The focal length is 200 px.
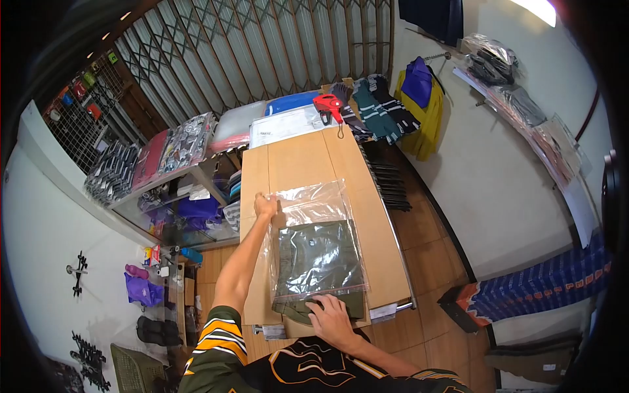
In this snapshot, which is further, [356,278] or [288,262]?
[288,262]

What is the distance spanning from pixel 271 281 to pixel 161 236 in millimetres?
1595

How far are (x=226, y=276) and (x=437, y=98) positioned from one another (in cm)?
141.5

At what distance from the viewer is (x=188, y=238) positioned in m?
1.684

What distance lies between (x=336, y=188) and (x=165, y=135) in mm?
1056

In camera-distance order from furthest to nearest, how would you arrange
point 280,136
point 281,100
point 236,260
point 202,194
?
point 281,100 → point 202,194 → point 280,136 → point 236,260

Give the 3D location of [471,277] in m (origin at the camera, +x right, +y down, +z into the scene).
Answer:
(1.342, 0.635, 1.182)

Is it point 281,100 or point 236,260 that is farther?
point 281,100

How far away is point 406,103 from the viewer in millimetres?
1252

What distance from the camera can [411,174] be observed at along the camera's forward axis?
1.702 metres

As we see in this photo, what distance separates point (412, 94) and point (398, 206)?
2.810 ft

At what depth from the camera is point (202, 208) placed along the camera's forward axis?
4.524ft

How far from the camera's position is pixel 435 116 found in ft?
3.512

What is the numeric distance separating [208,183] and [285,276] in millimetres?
719

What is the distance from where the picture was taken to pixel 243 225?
0.695 meters

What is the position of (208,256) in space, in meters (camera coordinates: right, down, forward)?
(-0.993, 0.540, 1.732)

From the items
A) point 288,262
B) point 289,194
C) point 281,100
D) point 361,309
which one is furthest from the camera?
point 281,100

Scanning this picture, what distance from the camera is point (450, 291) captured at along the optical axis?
113.7 centimetres

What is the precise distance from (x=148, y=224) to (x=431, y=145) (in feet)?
8.234

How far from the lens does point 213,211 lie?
1391 millimetres

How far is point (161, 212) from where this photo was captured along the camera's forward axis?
5.216ft

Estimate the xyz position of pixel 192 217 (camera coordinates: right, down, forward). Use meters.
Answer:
(-0.931, 0.127, 1.385)
